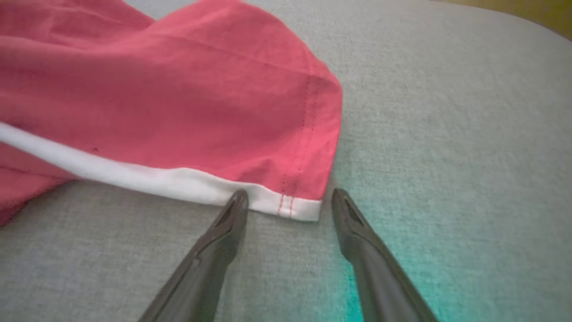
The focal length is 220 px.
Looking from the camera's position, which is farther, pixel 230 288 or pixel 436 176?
pixel 436 176

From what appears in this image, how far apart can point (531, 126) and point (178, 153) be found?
0.206 metres

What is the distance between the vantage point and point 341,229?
85 millimetres

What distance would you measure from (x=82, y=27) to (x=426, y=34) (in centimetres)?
25.0

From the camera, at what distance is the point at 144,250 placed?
91mm

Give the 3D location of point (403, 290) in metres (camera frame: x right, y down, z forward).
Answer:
(0.033, 0.031, 0.060)

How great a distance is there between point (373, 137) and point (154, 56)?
4.37 inches

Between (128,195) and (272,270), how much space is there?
0.076 metres

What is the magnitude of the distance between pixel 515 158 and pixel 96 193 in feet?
0.716

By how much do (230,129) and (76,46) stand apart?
0.087 metres

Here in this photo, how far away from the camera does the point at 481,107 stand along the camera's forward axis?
136 millimetres

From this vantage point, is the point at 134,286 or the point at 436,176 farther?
the point at 436,176

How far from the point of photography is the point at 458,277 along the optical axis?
0.284 feet

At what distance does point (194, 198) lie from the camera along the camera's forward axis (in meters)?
0.099

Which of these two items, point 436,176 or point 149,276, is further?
point 436,176

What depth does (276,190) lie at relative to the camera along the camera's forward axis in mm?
98

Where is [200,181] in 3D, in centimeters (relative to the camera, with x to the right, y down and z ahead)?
(-3.9, 0.1, 9.9)

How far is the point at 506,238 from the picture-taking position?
3.69 inches

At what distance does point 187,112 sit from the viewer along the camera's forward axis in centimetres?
9.9

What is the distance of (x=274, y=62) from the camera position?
0.101 m

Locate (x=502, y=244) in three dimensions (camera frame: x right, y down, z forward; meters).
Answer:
(0.095, 0.029, 0.092)
